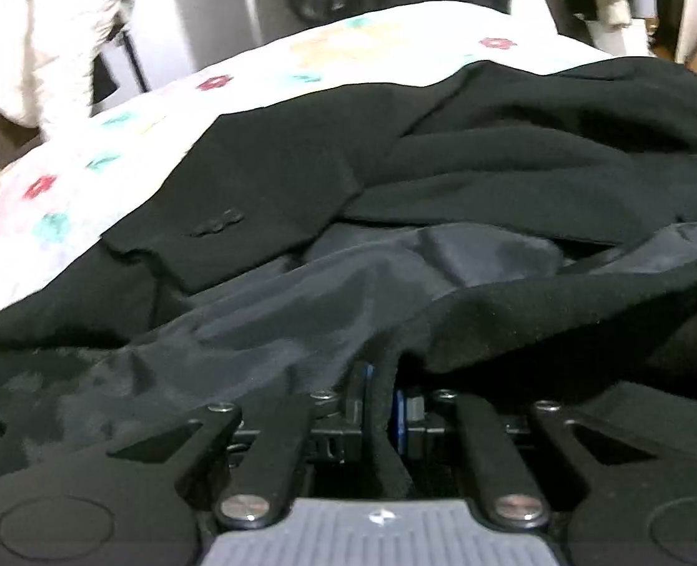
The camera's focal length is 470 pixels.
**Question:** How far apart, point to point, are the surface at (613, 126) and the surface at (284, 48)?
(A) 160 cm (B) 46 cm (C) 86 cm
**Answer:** B

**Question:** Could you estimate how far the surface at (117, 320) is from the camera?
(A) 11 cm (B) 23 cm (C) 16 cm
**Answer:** B

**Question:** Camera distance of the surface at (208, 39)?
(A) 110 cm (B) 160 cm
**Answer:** A

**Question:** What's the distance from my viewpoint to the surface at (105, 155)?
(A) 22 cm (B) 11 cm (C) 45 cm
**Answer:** C

